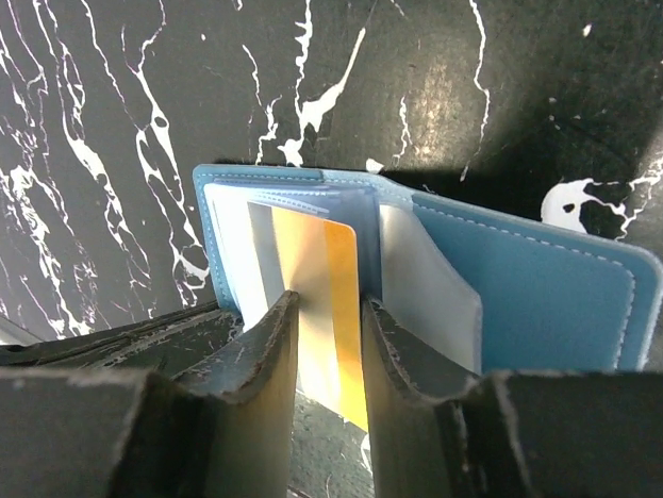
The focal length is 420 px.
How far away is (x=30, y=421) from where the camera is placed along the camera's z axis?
3.2 cm

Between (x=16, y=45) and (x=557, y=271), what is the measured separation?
25.3 cm

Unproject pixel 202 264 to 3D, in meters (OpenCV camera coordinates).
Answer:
(-0.061, 0.007, 0.197)

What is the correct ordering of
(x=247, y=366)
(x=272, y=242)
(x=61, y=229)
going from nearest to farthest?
(x=247, y=366) < (x=272, y=242) < (x=61, y=229)

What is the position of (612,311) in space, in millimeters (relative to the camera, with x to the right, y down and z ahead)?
(67, 15, 98)

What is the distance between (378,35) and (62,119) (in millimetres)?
174

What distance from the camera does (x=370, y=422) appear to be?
0.12 m

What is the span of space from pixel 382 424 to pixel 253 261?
8.4cm

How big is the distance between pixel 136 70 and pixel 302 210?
0.329ft

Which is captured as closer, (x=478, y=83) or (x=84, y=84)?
(x=478, y=83)

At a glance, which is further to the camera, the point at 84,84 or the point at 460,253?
the point at 84,84

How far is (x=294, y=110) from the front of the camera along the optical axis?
0.455 ft

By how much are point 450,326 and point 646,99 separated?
7.2 centimetres

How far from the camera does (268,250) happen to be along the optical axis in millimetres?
146

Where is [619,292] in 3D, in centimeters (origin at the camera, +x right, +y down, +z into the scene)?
(6.8, 1.0, 9.6)

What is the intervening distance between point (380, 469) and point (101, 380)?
7.7 centimetres

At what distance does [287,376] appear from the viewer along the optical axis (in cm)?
11.1

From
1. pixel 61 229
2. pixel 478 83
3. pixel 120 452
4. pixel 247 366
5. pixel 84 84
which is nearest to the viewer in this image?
pixel 120 452

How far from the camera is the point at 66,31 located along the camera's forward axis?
0.18m

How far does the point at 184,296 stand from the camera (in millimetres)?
216

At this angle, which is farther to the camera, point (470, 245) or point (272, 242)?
point (272, 242)

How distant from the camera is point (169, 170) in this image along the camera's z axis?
182 millimetres

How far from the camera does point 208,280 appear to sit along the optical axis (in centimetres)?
20.0
